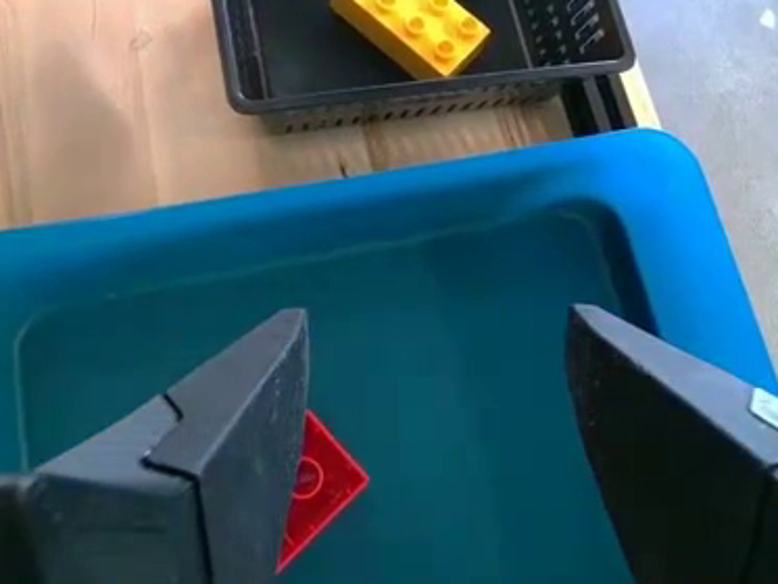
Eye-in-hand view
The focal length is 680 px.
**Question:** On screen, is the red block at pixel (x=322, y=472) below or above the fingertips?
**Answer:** below

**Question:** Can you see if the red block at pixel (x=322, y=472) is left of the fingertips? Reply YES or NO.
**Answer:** YES

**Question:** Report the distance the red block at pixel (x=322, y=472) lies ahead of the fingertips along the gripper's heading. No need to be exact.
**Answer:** about 0.09 m

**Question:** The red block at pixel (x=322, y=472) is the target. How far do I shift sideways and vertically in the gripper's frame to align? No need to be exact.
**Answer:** 0.03 m to the left, 0.11 m down

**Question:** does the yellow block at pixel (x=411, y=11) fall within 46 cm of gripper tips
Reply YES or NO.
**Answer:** YES

